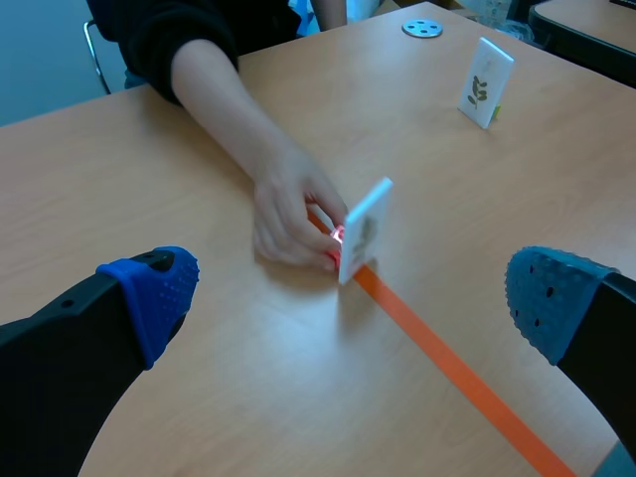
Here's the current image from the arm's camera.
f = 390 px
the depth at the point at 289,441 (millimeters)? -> About 285 millimeters from the camera.
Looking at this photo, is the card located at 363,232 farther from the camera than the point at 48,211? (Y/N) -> N
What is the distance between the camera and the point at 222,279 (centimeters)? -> That's 37.0 centimeters.
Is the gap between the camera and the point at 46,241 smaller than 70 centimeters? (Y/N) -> Y
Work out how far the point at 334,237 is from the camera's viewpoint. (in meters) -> I'd say 0.372 meters.
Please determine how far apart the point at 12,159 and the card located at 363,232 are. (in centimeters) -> That's roughly 44.6 centimeters.
